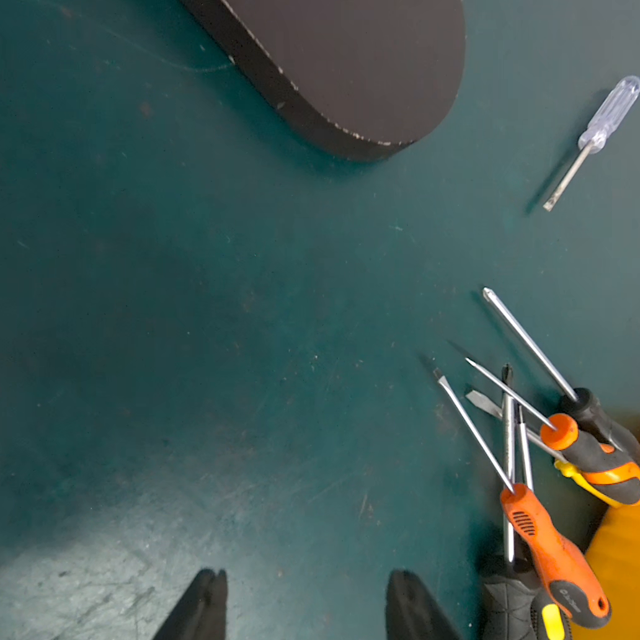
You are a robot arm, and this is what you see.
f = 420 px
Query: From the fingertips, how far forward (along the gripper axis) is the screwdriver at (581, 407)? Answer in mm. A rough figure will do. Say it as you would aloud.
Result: one hundred fifty-one millimetres
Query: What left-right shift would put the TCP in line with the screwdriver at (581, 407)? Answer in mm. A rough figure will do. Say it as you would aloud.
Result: right by one hundred sixty-five millimetres
